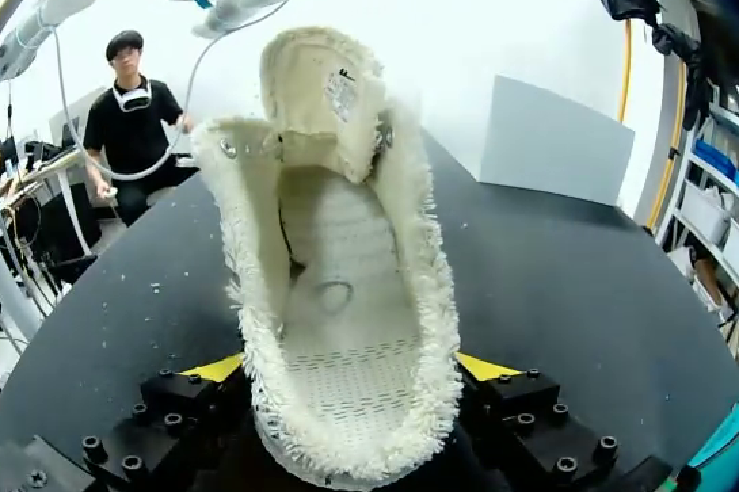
Of the shoe and the insole, the one with the larger depth is the shoe.
The span of the shoe from edge to edge is 74 mm.
The insole located at (353, 342) and the shoe located at (341, 289) are 29 mm apart.
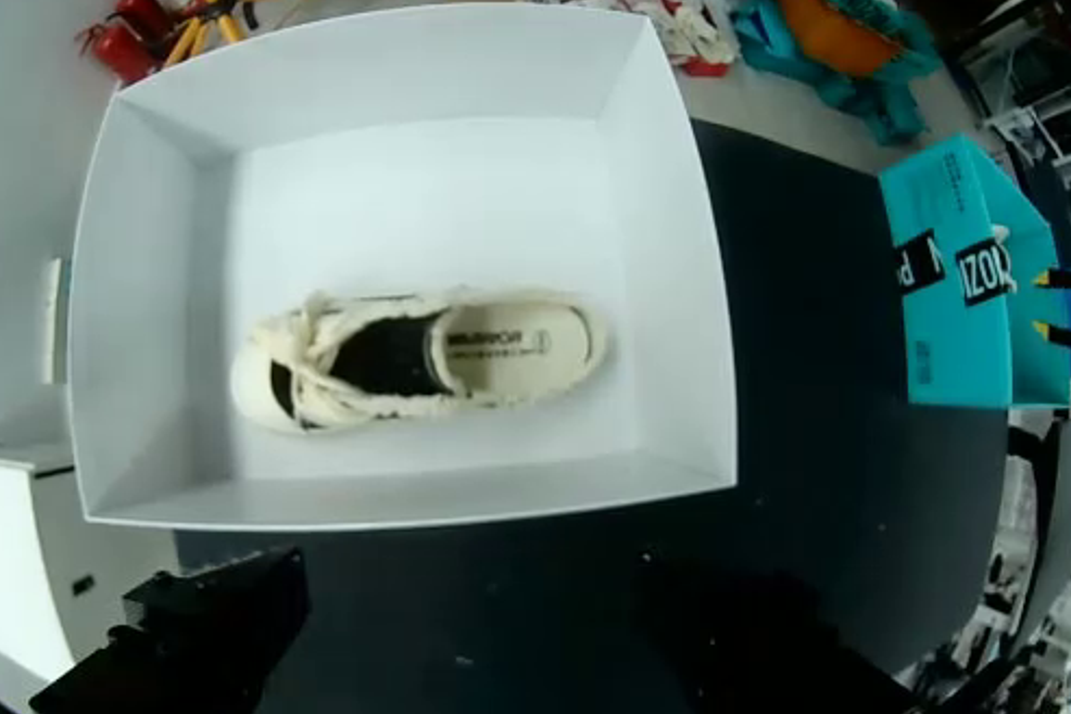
Of the white box located at (435, 146) and the shoe, the one with the larger depth is the white box.
The shoe located at (333, 363) and the white box located at (435, 146) are 203 mm apart.
